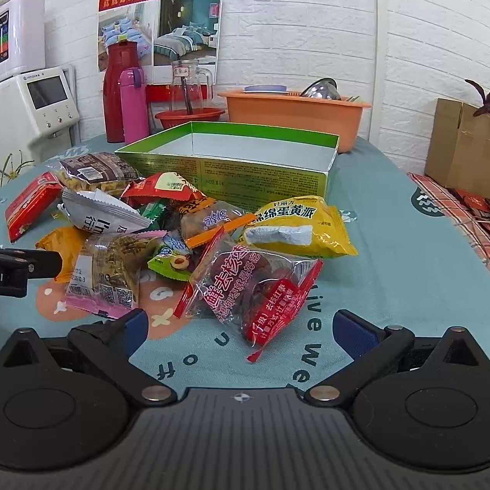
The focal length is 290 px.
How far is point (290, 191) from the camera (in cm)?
28.4
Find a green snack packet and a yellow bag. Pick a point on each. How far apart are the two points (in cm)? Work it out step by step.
Green snack packet: pixel (171, 259), depth ≈ 22.0 cm
Yellow bag: pixel (297, 225), depth ≈ 22.4 cm
Gap in the image plane ≈ 10.3 cm
Depth gap = 22.4 - 22.0 = 0.4 cm
Straight-line distance = √(gap in the image plane² + depth gap²) = √(10.3² + 0.4²) = 10.3 cm
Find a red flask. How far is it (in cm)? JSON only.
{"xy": [122, 53], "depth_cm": 58.5}
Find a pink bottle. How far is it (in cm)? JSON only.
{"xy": [133, 88], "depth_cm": 56.1}
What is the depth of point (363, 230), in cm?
30.7
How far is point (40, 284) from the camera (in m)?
0.222
